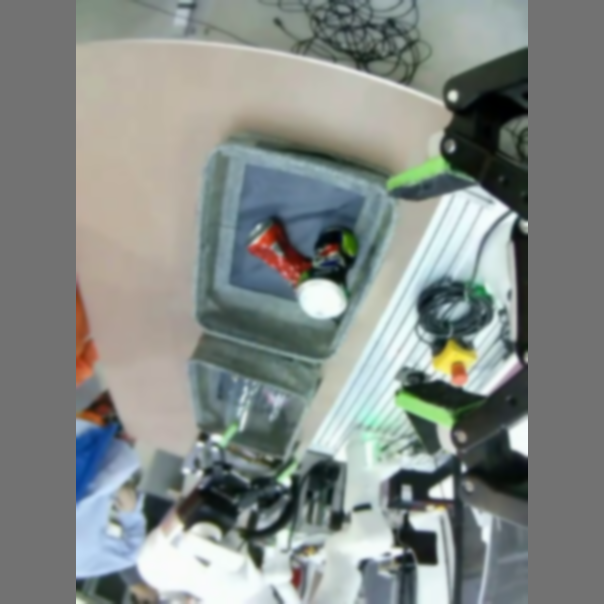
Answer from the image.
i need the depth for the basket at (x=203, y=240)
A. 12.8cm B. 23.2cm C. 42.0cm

C. 42.0cm

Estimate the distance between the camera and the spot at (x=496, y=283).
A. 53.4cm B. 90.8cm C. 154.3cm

A. 53.4cm

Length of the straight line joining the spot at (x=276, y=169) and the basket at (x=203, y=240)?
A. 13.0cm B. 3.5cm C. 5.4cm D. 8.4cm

A. 13.0cm

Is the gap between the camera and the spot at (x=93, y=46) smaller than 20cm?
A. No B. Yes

A. No

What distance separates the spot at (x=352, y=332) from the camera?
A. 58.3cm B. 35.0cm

A. 58.3cm

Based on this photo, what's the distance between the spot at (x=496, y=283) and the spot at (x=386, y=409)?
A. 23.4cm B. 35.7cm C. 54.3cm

C. 54.3cm

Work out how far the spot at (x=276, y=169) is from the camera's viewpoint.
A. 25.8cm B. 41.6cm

B. 41.6cm

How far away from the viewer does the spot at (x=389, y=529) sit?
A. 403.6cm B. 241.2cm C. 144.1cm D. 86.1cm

D. 86.1cm

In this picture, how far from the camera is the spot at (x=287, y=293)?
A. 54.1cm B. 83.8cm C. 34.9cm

A. 54.1cm

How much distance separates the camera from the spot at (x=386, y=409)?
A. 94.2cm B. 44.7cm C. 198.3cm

A. 94.2cm

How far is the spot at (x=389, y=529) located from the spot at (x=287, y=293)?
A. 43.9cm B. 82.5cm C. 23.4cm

B. 82.5cm

